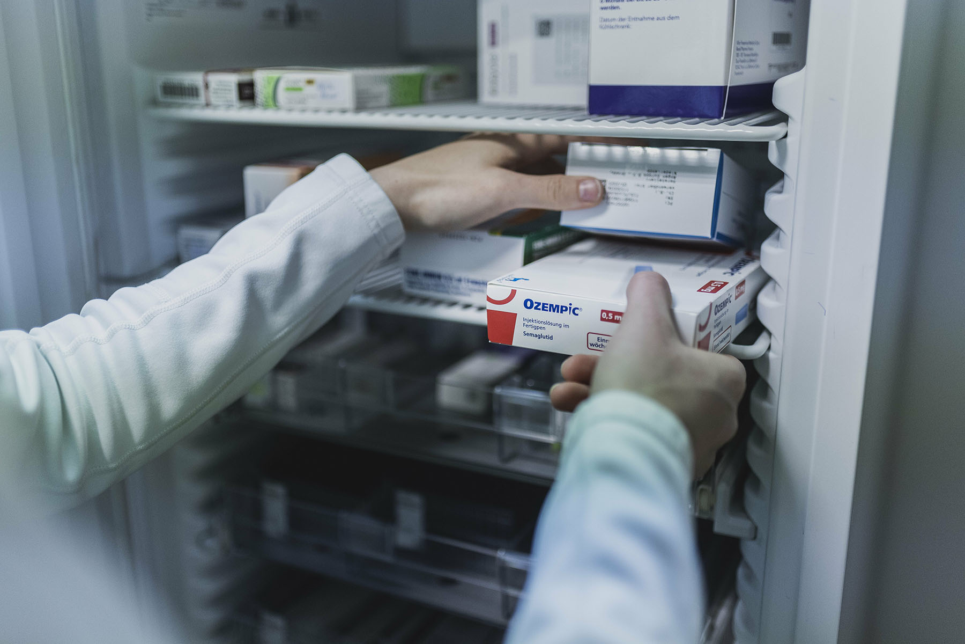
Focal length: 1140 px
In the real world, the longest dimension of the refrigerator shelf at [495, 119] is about 17 inches.
